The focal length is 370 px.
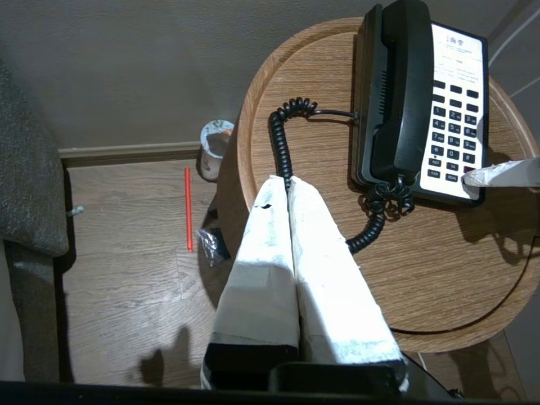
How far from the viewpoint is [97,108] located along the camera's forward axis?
2.317 feet

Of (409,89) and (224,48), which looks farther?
(224,48)

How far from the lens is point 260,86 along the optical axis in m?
0.406

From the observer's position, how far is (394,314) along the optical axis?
1.257 ft

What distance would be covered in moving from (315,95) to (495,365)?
1.073 m

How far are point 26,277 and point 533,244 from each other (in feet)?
2.364

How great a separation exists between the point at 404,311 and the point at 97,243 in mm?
762

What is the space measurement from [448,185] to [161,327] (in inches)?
28.70

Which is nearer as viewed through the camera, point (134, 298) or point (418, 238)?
point (418, 238)

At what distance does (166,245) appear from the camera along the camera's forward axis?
36.64 inches

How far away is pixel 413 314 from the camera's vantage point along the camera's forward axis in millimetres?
389

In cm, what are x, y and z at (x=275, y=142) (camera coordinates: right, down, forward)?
(0.5, -6.3, 38.5)

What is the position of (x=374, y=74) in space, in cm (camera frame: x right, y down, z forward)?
(11.2, -13.8, 39.7)

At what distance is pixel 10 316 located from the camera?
0.475 m

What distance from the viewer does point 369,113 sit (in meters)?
0.387

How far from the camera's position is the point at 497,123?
0.494 metres

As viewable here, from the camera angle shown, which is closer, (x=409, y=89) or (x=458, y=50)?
(x=409, y=89)

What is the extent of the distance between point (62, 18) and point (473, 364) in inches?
49.77

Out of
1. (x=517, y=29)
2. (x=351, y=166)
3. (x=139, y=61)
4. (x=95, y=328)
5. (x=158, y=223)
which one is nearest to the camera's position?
(x=351, y=166)

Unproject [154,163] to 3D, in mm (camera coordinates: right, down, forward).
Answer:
(-321, -109, 991)

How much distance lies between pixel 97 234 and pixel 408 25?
81.7 centimetres

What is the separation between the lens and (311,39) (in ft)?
1.480

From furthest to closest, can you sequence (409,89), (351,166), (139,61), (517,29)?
(517,29) > (139,61) > (351,166) > (409,89)
